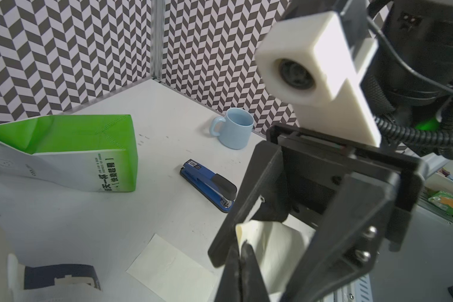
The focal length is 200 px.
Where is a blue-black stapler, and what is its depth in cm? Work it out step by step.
Position in the image: (218, 190)
Edge pixels: (201, 192), (218, 174)
Size in the image = sqrt((218 - 201)^2 + (192 - 174)^2) = 25 px
Actual size ≈ 5.8 cm
Depth = focal length * actual size / size in the image = 200 * 5.8 / 25 = 46.4 cm
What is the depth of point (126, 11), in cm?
58.7
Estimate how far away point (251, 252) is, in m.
0.085
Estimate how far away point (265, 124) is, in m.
0.759
